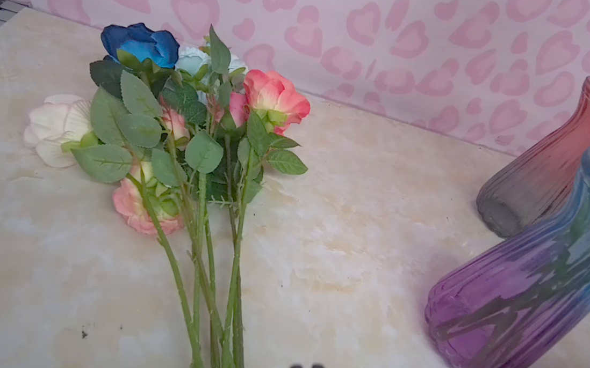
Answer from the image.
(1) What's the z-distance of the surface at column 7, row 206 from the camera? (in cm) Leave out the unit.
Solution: 32.8
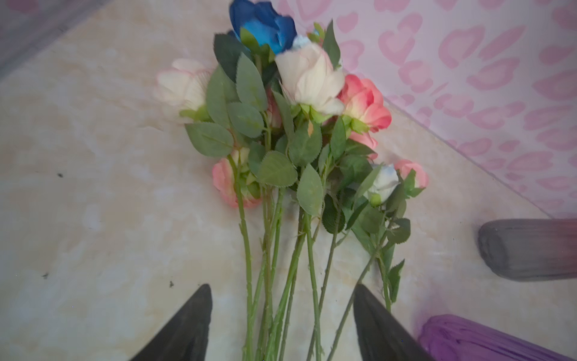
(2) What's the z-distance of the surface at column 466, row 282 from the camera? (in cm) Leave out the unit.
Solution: 34.7
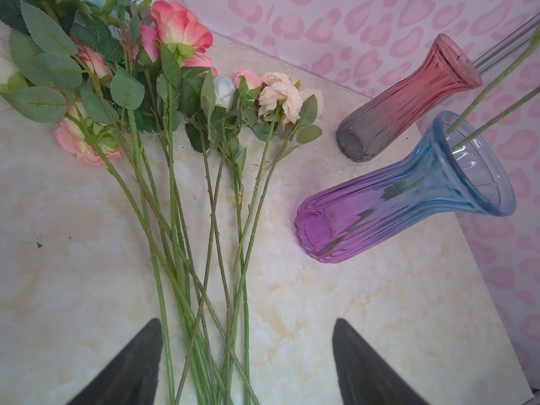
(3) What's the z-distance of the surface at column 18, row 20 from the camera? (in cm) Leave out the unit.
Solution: 19.3
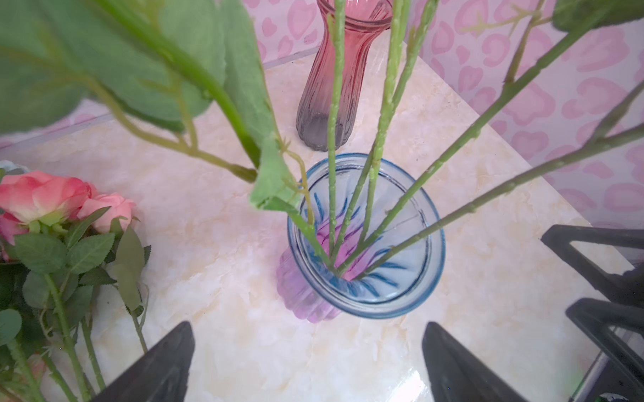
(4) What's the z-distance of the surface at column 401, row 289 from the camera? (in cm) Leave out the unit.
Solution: 14.7
